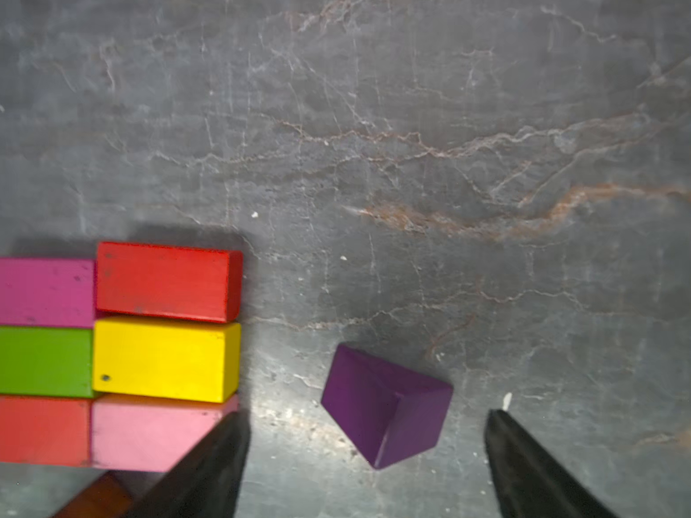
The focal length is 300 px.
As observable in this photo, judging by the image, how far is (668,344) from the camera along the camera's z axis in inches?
4.91

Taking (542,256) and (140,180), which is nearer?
(542,256)

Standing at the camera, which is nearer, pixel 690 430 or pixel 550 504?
pixel 550 504

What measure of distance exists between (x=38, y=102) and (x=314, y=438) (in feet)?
0.672

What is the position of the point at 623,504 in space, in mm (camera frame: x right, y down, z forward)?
(128, 106, 129)

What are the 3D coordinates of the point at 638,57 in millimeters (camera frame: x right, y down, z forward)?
(130, -83, 122)

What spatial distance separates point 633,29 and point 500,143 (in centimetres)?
7.3

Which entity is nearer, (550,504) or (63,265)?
(550,504)

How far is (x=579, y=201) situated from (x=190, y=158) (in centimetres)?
18.2

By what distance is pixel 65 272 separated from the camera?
0.143 metres

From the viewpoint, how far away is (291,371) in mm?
146

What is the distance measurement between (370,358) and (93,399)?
5.02 inches

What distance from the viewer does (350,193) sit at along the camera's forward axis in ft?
0.459

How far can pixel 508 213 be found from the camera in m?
0.131

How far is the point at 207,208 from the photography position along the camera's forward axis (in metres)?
0.149

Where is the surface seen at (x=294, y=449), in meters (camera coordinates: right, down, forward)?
(-0.024, 0.086, 0.148)

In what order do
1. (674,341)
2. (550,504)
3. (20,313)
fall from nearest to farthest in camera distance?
(550,504), (674,341), (20,313)

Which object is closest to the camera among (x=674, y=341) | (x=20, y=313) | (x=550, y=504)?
(x=550, y=504)

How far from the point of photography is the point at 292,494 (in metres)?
0.149

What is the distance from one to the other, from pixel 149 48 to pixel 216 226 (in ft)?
0.282

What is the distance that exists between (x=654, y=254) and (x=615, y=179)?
3.6cm

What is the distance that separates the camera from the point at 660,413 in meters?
0.126

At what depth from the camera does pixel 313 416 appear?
0.478 ft
